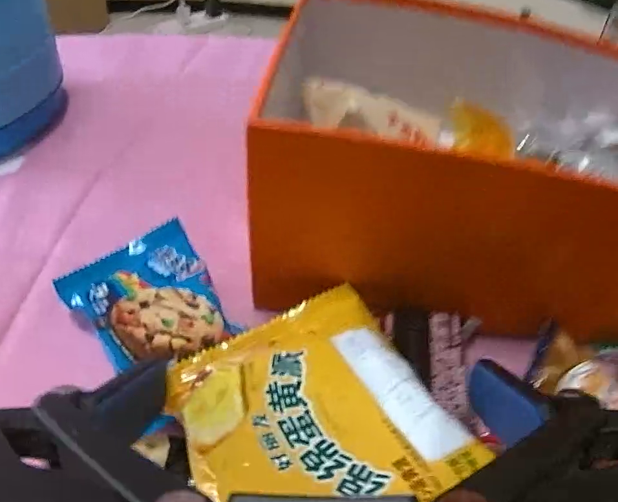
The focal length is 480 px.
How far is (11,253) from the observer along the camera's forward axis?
24.0 centimetres

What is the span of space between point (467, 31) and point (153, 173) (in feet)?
0.713

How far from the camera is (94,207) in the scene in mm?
268

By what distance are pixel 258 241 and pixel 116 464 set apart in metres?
0.132

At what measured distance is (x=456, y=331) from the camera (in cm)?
19.8

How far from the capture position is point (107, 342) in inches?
7.51

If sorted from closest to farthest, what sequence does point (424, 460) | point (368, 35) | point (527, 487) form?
point (527, 487) → point (424, 460) → point (368, 35)

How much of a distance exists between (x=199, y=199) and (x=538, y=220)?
0.189m

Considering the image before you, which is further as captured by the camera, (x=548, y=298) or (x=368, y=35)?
(x=368, y=35)

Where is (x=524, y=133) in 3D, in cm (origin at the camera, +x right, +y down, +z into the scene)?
(15.0, -8.2, 30.5)

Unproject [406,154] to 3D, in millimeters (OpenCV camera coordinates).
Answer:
(32, -32, 152)

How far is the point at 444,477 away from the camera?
13.1cm

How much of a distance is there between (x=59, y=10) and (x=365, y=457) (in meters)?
1.508

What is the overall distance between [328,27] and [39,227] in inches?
8.46

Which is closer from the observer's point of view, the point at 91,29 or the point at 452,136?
the point at 452,136

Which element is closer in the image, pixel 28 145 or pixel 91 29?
pixel 28 145

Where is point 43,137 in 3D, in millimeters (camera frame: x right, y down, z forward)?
(-199, -84, 314)

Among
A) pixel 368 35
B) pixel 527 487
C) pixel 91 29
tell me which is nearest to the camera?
pixel 527 487

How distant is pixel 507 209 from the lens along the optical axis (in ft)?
0.533

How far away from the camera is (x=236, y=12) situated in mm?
1405

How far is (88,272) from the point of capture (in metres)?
0.208

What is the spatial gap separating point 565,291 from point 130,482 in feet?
0.631

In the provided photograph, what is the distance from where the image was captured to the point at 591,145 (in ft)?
0.900
